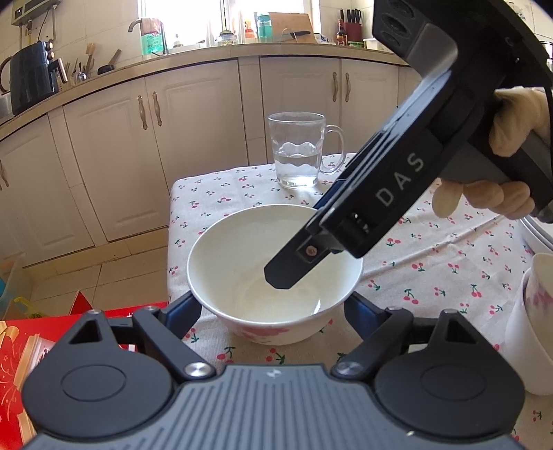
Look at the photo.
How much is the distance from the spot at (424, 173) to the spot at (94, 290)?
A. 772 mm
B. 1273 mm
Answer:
B
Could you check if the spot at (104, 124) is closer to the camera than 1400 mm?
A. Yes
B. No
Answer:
A
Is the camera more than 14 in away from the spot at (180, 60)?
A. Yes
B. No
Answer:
A
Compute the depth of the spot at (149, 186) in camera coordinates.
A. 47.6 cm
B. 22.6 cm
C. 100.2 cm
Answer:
C
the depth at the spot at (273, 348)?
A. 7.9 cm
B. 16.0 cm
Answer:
B
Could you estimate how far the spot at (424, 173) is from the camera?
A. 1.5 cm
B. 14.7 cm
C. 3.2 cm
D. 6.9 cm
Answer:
D
